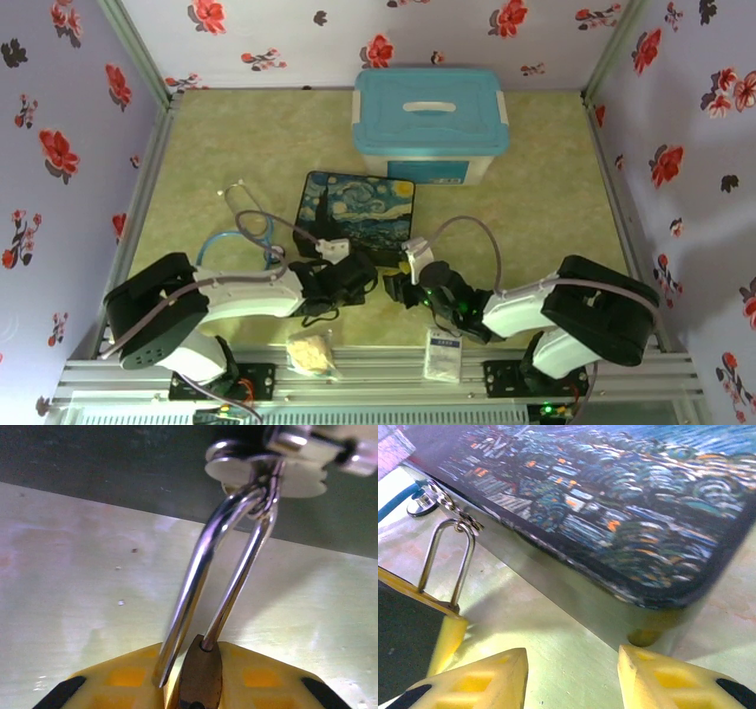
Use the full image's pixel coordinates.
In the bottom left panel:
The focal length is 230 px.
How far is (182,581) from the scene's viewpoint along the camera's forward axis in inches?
3.84

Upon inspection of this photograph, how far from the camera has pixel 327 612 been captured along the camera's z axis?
111 millimetres

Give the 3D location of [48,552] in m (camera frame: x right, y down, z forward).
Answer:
(-0.053, -0.006, 0.087)

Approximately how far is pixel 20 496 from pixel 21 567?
26mm

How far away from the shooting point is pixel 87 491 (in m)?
0.083

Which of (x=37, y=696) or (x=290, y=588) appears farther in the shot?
(x=290, y=588)

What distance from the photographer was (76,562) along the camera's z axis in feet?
0.293

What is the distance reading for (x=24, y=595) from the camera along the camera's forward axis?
86mm

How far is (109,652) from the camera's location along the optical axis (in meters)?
0.091

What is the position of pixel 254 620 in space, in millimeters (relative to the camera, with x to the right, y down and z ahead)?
(29, 24, 104)

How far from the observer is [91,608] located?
0.296 feet

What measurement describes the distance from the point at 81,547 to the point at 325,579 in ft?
0.362

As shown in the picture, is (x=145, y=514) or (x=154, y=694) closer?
(x=154, y=694)

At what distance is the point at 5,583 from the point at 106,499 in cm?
4.8

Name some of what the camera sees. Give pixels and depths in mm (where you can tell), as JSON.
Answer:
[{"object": "padlock", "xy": [201, 674], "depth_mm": 79}, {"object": "metal ring", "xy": [266, 502]}]

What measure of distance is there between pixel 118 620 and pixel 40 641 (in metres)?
0.029

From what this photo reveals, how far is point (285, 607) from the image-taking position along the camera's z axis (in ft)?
0.351

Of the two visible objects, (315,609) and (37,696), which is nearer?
(37,696)
